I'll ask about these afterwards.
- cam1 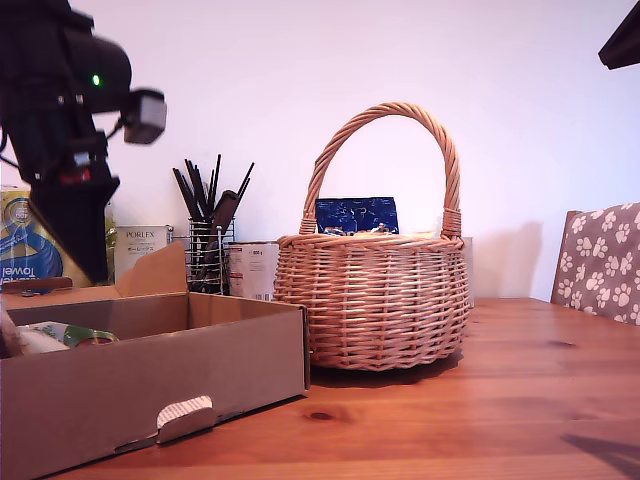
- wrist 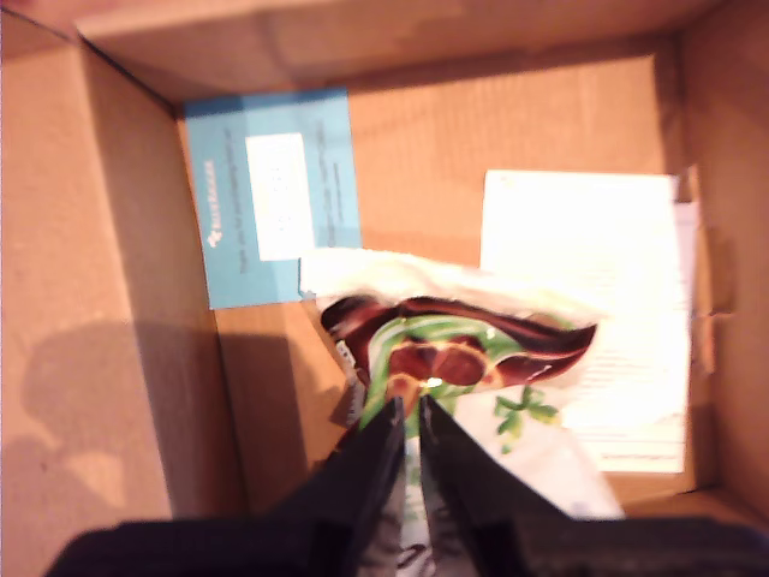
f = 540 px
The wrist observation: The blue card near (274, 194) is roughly 0.063 m across.
